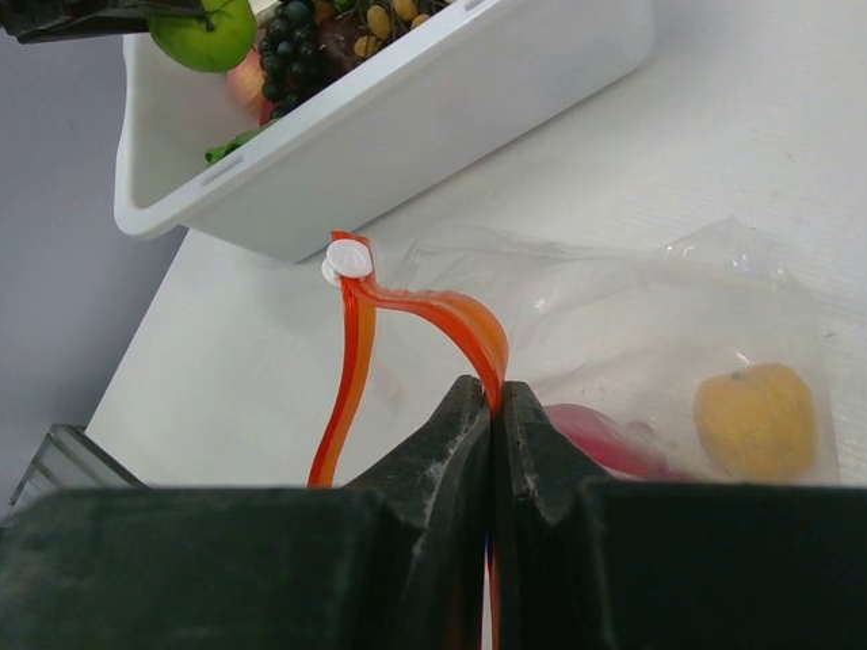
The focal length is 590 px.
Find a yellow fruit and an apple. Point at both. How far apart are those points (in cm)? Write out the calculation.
Yellow fruit: at (756, 420), depth ≈ 32.1 cm
Apple: at (209, 41), depth ≈ 38.5 cm
Offset in the image plane ≈ 41.3 cm
Depth offset = 38.5 − 32.1 = 6.4 cm
Straight-line distance = √(offset in the image plane² + depth offset²) = √(41.3² + 6.4²) = 41.8 cm
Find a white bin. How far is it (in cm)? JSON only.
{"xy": [504, 60], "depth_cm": 37.5}
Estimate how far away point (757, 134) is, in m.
0.383
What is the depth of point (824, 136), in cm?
36.4
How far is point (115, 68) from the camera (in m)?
0.574
